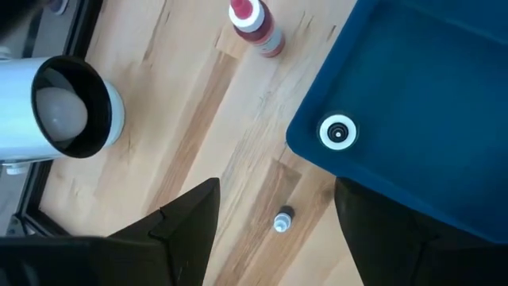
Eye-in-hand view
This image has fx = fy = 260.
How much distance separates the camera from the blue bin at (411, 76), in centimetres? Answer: 26.2 cm
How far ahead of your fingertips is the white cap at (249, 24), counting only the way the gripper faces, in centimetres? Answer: 13.4 cm
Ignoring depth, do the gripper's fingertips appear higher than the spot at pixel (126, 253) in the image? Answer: yes
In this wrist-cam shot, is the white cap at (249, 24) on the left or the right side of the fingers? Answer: left
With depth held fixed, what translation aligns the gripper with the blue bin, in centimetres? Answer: right: 14.9 cm and up: 3.2 cm
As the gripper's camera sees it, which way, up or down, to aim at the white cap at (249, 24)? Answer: up
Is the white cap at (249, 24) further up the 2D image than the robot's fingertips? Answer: yes
